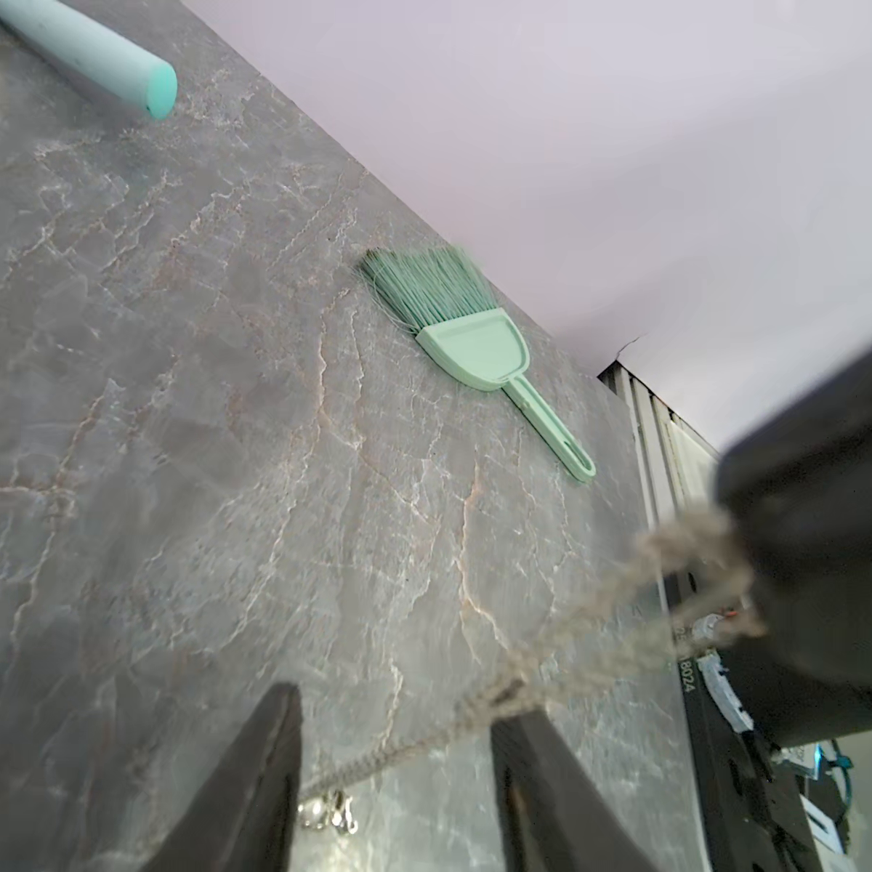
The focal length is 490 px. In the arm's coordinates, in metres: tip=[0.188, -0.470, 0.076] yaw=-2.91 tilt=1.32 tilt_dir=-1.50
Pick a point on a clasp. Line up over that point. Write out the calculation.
Clasp: at (326, 812)
Where the gripper would land: (387, 707)
Offset right in the picture: about 0.016 m, after correcting for the viewing angle (in raw pixels, the point is left of the landing spot)
Offset up in the picture: about -0.005 m
Picture right, in the arm's axes = (cos(yaw), sin(yaw)) = (cos(-2.91), sin(-2.91)) = (-0.973, -0.230)
Picture up, in the arm's axes = (-sin(yaw), cos(yaw)) = (0.230, -0.973)
Move = offset right * picture right + offset up * picture up = 0.016 * (-0.973, -0.230) + (-0.005) * (0.230, -0.973) = (-0.017, 0.001) m
Target = tip + move = (0.188, -0.470) + (-0.017, 0.001) = (0.171, -0.469) m
Length of the move = sqrt((-0.017)^2 + 0.001^2) = 0.017 m
Lined up before the move (within 0.02 m)? 0.017 < 0.02, so yes
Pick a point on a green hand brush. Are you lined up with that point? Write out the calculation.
Green hand brush: at (469, 341)
Where the gripper would land: (387, 707)
Offset right in the picture: about 0.094 m
Offset up in the picture: about 0.245 m
Picture right, in the arm's axes = (cos(yaw), sin(yaw)) = (cos(-2.91), sin(-2.91)) = (-0.973, -0.230)
Picture up, in the arm's axes = (-sin(yaw), cos(yaw)) = (0.230, -0.973)
Move = offset right * picture right + offset up * picture up = 0.094 * (-0.973, -0.230) + 0.245 * (0.230, -0.973) = (-0.035, -0.260) m
Target = tip + move = (0.188, -0.470) + (-0.035, -0.260) = (0.153, -0.730) m
Length of the move = sqrt((-0.035)^2 + (-0.260)^2) = 0.262 m
Lined up (within 0.02 m)? 0.262 >= 0.02, so no
